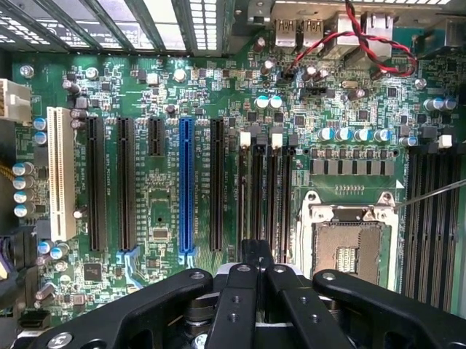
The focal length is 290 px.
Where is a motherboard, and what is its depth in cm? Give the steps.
Position in the image: (159, 161)
Edges: (18, 190), (409, 156)
Apparent span = √((409 - 18)² + (190 - 156)²) = 392 px
Real span ≈ 27.3 cm
Depth = focal length × real span / apparent span = 290 × 27.3 / 392 = 20.2 cm
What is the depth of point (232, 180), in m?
0.20
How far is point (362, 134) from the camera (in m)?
0.20
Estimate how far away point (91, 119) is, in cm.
18.4
